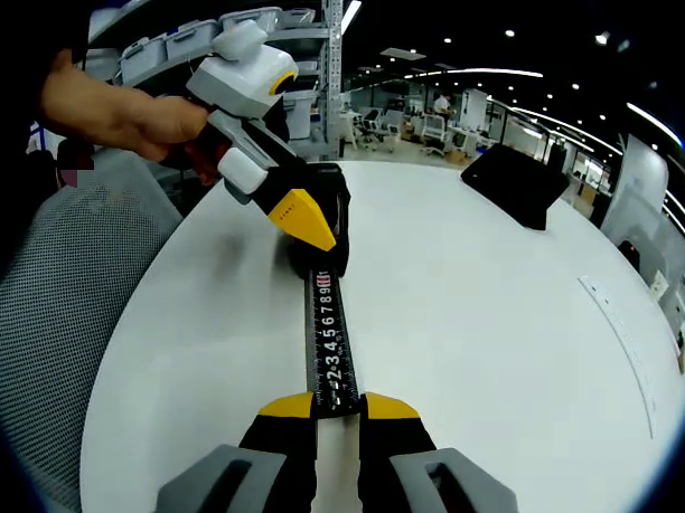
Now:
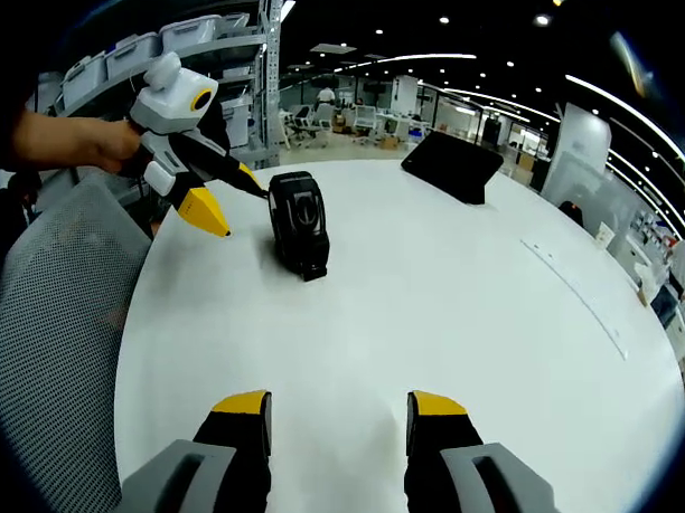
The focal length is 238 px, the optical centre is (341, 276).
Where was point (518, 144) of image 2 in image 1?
[582, 175]
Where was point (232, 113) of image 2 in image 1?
[293, 105]
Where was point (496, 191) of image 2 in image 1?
[557, 218]
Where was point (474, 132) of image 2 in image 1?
[539, 156]
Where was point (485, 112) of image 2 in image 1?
[551, 136]
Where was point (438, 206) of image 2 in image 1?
[494, 224]
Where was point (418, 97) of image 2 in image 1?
[486, 113]
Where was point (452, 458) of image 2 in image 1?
on the gripper
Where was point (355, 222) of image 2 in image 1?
[396, 229]
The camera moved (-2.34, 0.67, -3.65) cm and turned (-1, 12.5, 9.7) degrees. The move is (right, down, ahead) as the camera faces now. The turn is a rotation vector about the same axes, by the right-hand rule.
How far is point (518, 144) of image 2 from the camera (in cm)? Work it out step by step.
Same point in image 1: (582, 175)
Lens distortion: too large to triangulate
Estimated depth ≈ 367.2 cm
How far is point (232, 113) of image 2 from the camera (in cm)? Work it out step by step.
Same point in image 1: (293, 105)
Lens distortion: too large to triangulate
Estimated depth ≈ 82.1 cm
